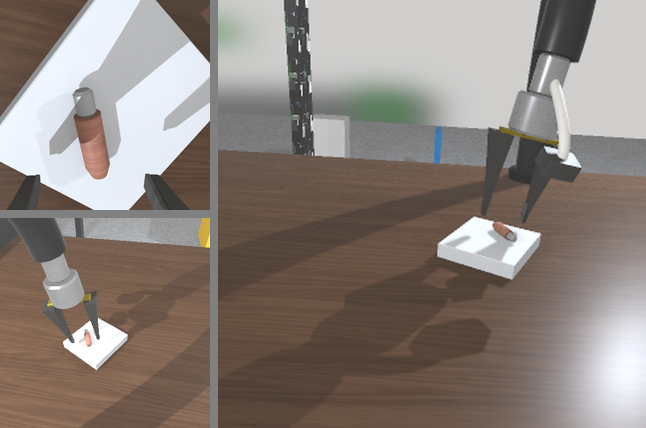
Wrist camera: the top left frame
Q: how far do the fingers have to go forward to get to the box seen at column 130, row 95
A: 2.5 centimeters.
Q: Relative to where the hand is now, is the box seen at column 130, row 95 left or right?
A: Right.
